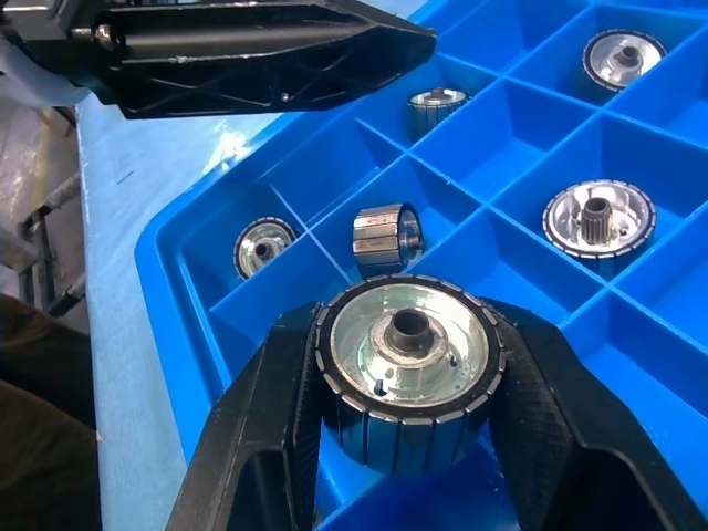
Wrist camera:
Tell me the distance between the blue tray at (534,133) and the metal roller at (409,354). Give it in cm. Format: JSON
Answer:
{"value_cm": 16.0}
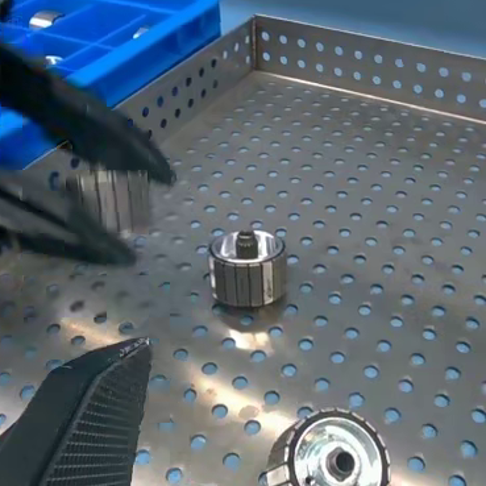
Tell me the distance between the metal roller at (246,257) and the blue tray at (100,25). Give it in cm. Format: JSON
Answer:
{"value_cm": 31.3}
